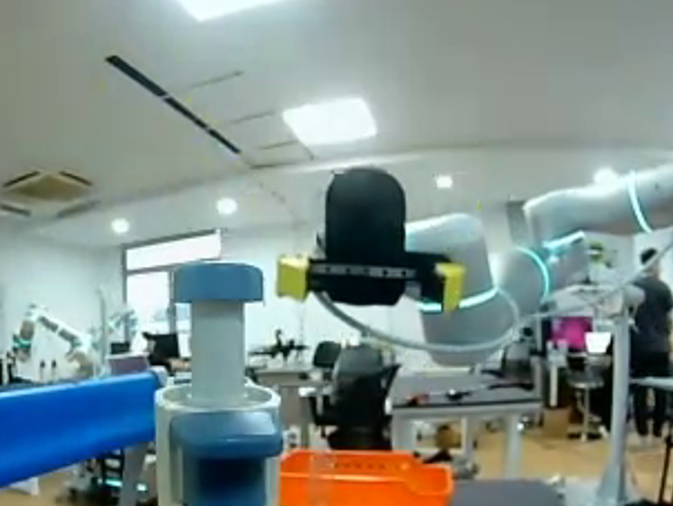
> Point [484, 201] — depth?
5.62 meters
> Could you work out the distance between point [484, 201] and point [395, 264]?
5.58 meters
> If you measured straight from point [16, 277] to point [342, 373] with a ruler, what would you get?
4.21 meters
